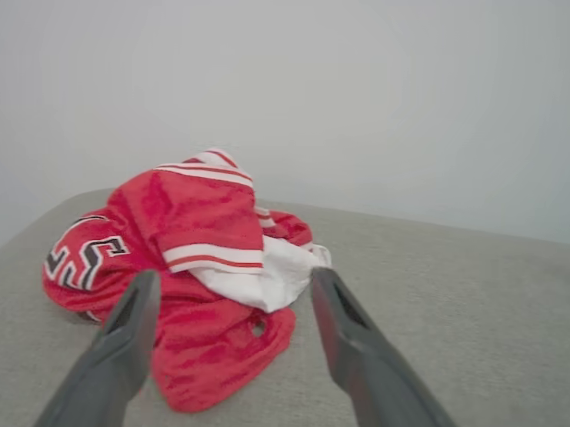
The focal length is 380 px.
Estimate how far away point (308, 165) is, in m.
0.613
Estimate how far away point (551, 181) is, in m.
0.578
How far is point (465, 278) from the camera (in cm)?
35.3
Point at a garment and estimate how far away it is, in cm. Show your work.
Location: (194, 281)
Endpoints: (109, 198), (280, 353)
Size in the image = √((280 - 109)² + (353 - 198)²) = 231 px
True size ≈ 17.1 cm
Distance from the camera = focal length · true size / size in the image = 380 · 17.1 / 231 = 28.1 cm
